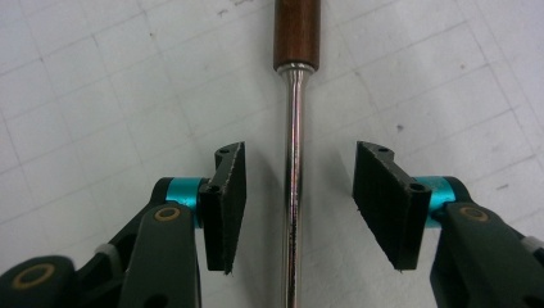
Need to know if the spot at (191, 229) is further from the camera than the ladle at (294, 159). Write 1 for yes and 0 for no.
0
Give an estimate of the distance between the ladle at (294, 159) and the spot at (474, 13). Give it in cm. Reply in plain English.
From the ladle at (294, 159) to the spot at (474, 13) it is 9.4 centimeters.
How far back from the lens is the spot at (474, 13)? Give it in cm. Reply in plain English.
The spot at (474, 13) has a depth from the camera of 10.9 centimeters.
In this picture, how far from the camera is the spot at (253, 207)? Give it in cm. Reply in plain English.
Looking through the camera, the spot at (253, 207) is about 10.9 centimeters away.
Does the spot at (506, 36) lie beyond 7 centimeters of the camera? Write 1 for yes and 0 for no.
1
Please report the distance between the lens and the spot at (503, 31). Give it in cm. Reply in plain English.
The z-distance from the camera to the spot at (503, 31) is 10.8 centimeters.
